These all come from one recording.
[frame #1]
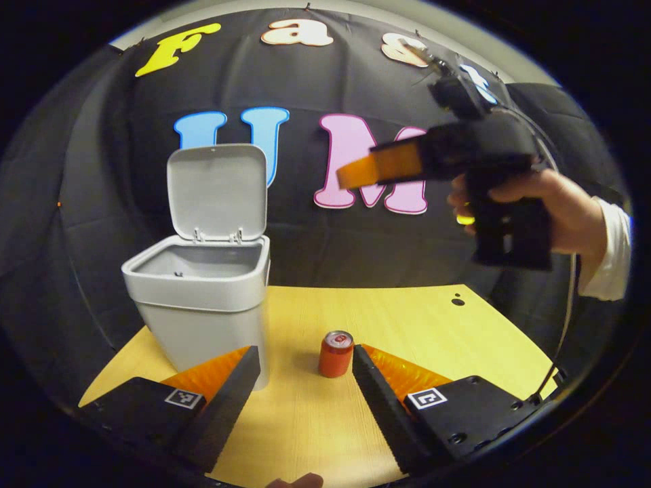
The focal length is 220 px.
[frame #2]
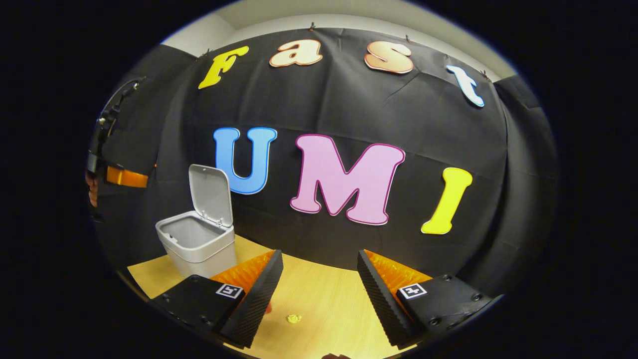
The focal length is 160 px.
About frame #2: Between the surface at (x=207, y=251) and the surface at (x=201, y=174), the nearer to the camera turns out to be the surface at (x=207, y=251).
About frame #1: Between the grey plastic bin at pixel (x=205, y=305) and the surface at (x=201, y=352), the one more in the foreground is the grey plastic bin at pixel (x=205, y=305).
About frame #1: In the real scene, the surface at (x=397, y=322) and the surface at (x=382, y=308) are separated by 0.083 m, point to point.
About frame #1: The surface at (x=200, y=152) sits 0.304 m from the camera.
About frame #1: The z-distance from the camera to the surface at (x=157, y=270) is 0.293 m.
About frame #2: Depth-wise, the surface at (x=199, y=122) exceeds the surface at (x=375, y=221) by 0.082 m.
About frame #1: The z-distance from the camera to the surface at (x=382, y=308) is 0.658 m.
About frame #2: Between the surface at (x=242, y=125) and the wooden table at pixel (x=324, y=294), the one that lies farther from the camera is the surface at (x=242, y=125).
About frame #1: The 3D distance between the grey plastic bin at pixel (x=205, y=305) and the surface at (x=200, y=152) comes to 0.290 m.
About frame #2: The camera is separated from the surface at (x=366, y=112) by 0.452 m.
